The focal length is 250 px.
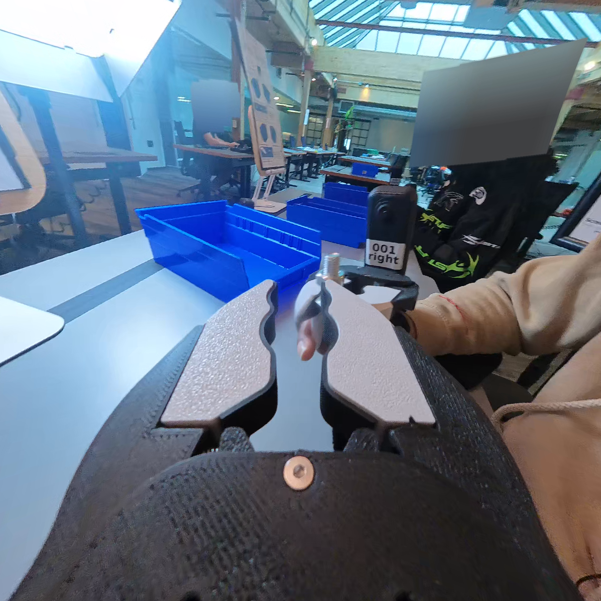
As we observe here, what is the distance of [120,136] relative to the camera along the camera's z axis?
4089mm

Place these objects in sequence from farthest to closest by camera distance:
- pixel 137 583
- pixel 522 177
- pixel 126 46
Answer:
pixel 522 177 > pixel 126 46 > pixel 137 583

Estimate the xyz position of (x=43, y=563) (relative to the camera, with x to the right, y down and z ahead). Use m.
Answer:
(-0.043, 0.044, 0.042)

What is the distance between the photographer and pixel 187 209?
0.54 metres

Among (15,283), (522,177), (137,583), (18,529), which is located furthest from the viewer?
(522,177)

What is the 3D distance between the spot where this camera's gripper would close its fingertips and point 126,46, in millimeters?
592

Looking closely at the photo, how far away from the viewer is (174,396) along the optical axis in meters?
0.07

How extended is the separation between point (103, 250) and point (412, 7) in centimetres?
632.2

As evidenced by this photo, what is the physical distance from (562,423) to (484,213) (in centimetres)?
79.4

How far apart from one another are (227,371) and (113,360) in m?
0.30

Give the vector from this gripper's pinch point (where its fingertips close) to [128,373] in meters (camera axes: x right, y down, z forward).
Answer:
(-0.197, 0.092, 0.144)

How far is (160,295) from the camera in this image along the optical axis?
1.386 feet

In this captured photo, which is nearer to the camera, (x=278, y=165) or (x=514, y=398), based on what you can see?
(x=514, y=398)

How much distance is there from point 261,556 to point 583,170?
7326mm

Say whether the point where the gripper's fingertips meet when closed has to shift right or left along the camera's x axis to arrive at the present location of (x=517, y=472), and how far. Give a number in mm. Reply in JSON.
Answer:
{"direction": "right", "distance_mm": 47}

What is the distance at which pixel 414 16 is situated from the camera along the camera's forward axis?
486.5 cm

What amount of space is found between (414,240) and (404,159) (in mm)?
2949

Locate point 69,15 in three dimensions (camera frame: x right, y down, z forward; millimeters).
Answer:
(-358, -442, 391)

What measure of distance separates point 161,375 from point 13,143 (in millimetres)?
394

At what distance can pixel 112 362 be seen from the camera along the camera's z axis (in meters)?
0.30

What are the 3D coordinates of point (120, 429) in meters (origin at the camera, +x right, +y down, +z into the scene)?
(-0.043, 0.031, 0.061)

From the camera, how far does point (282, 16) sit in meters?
4.88

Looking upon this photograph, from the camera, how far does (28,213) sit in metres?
1.58

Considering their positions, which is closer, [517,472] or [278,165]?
[517,472]

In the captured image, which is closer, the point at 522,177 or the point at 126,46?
the point at 126,46

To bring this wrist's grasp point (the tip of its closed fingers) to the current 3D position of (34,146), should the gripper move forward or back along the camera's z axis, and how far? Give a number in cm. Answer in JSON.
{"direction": "forward", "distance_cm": 169.6}

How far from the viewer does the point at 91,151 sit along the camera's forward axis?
161.6 centimetres
